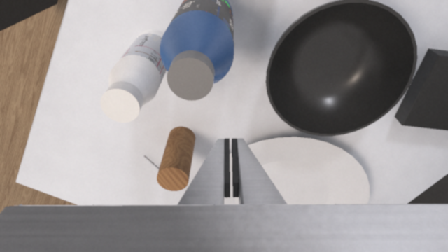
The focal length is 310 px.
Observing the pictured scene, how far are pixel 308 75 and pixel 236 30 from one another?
0.098 metres

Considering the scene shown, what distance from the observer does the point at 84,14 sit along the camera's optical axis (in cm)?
32.7

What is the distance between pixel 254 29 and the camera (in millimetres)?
332

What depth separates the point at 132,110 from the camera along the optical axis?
0.240 m

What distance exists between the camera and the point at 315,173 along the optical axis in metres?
0.439

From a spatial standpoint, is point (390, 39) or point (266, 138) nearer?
point (390, 39)

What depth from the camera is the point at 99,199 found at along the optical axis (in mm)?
484

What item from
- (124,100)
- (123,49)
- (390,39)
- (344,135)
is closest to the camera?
(124,100)

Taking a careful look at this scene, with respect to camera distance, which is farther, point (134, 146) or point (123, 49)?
point (134, 146)

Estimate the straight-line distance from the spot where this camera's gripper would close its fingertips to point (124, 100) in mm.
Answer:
141

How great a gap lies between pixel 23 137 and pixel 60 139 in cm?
101.6

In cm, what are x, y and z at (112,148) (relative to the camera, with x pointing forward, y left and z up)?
(42.7, 15.4, -3.2)

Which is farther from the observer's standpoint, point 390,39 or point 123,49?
point 123,49

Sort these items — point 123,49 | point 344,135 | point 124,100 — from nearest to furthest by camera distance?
point 124,100
point 123,49
point 344,135

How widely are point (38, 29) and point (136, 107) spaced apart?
0.980 m

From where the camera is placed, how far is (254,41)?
0.340m

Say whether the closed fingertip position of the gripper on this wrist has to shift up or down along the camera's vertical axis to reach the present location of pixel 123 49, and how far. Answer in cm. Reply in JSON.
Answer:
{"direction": "up", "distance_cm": 9.4}

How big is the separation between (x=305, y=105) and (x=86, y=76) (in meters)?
0.261

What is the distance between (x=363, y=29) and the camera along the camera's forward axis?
319 millimetres

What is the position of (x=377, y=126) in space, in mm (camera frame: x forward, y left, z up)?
(398, -199, 0)

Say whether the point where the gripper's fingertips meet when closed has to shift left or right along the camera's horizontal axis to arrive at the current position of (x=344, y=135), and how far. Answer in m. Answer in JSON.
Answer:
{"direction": "right", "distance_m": 0.157}

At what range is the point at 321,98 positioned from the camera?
14.29 inches

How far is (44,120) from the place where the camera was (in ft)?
1.322

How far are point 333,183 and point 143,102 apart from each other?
312mm

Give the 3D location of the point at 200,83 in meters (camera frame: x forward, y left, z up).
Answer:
(0.199, 0.015, 0.027)

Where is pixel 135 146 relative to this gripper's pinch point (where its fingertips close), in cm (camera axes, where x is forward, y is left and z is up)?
(30.3, 12.4, -2.1)

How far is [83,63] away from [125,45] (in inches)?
2.21
